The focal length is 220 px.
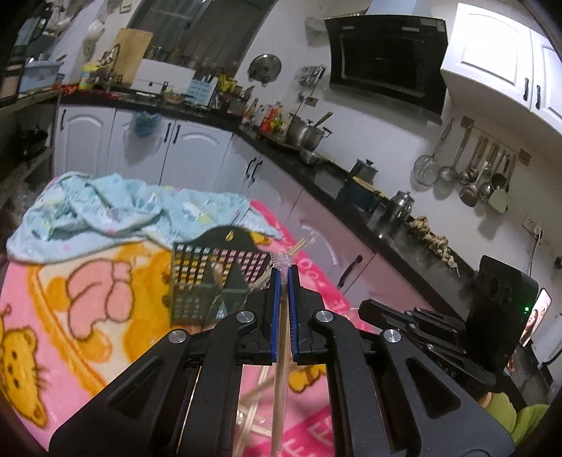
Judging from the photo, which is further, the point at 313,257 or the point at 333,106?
the point at 333,106

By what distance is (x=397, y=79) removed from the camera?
88.3 cm

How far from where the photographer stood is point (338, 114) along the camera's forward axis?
1.400 metres

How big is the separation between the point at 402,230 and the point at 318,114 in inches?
46.76

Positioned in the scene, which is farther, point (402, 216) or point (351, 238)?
point (402, 216)

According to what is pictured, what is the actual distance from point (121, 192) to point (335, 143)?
1.353 m

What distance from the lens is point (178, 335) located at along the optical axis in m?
0.063

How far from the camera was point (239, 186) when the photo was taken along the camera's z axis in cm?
126.0

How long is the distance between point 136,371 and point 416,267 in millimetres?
604

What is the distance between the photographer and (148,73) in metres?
1.182

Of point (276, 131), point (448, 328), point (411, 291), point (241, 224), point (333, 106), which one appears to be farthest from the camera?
point (276, 131)

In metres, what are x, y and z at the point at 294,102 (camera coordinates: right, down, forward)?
(0.123, -1.105, 1.757)

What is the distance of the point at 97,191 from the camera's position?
1.262ft

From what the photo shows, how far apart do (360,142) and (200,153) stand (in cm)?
106.2

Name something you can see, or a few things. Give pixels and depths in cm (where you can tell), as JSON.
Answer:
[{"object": "pink cartoon-bear blanket", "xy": [46, 316]}, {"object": "single wrapped chopstick", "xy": [281, 380], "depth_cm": 11.3}, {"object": "crumpled pale-blue towel", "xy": [105, 207], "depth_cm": 38.4}, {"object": "black range hood", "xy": [386, 60], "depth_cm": 86.5}]

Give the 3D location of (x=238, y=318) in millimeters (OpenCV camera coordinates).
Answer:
(-16, 36, 75)

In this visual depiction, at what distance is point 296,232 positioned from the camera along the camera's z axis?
0.857 metres

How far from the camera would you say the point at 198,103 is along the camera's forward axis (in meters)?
1.525
